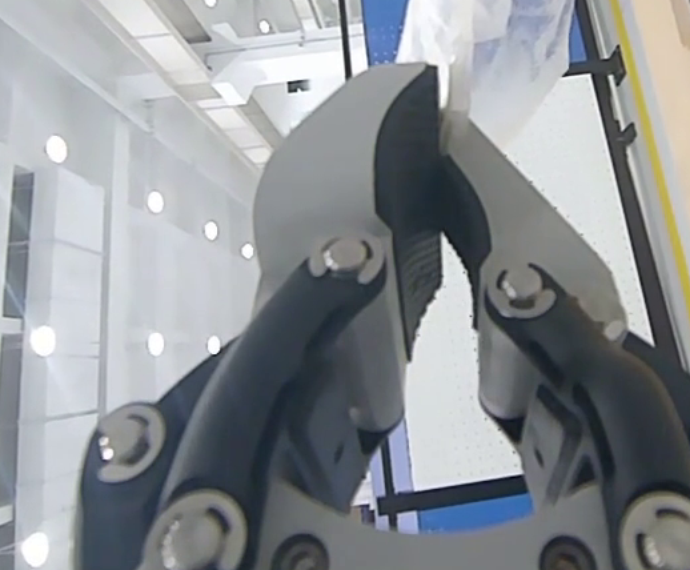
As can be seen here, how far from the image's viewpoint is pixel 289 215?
0.354 feet

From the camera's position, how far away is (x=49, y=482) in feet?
19.566

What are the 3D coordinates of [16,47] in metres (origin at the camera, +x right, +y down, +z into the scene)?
(-2.890, -2.036, 5.565)

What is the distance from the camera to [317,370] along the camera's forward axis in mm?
89

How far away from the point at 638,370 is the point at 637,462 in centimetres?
1.3

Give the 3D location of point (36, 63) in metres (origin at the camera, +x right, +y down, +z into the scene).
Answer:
(-2.793, -1.958, 5.754)

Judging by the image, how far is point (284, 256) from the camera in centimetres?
10.2

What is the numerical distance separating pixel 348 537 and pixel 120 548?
2.4 cm

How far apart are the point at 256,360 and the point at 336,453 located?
19 millimetres

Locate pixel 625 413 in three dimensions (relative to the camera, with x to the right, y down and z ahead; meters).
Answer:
(0.032, 0.015, 0.074)

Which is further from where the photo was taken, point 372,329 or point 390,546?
point 372,329

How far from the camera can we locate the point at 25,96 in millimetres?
5695

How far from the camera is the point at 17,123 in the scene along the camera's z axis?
18.546 feet

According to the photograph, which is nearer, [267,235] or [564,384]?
[564,384]

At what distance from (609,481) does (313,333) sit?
0.129 ft

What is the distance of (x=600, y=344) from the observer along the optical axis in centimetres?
8.3

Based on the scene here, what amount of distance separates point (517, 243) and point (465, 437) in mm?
2323

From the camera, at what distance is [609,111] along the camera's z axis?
7.724 feet

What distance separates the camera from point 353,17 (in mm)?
2535

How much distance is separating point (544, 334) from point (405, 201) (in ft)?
0.131
